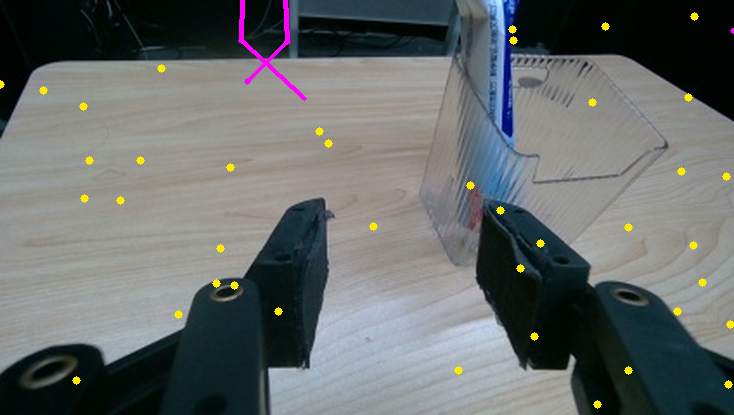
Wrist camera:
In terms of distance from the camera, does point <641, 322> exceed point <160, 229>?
No

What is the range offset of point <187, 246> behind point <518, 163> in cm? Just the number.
5.6

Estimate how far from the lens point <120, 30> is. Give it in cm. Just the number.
143.4

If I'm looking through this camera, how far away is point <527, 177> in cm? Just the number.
20.1

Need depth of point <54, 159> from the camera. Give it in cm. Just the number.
28.0

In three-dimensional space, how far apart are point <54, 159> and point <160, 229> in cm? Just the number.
11.2

